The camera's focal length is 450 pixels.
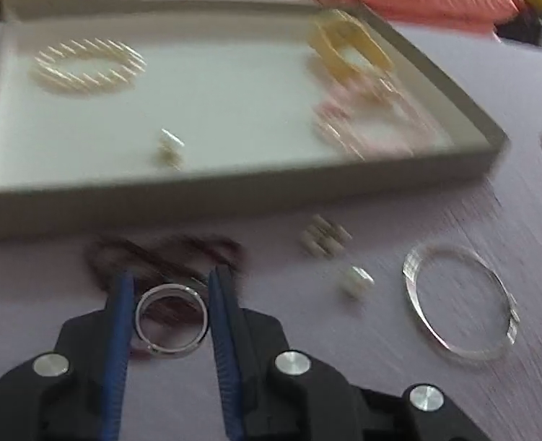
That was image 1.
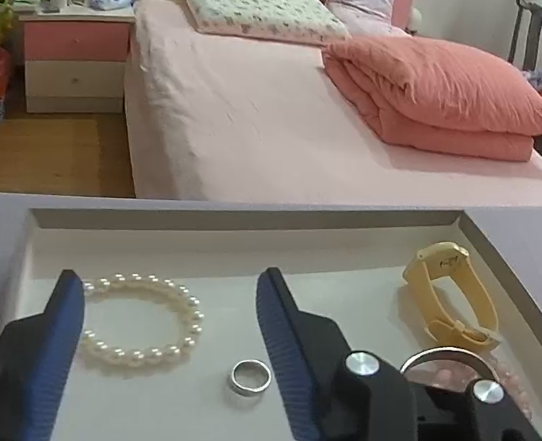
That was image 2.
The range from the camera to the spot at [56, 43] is 151 centimetres.
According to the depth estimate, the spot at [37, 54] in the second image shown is 151 centimetres from the camera.
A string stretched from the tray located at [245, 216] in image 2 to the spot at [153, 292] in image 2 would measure 8 centimetres.
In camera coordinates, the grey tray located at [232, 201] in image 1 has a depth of 21 centimetres.
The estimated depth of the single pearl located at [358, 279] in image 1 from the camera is 21 centimetres.
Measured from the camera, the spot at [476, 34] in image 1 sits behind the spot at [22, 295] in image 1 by 117 centimetres.
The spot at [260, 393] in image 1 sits 8 centimetres from the camera.
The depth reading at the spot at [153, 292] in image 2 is 25 centimetres.
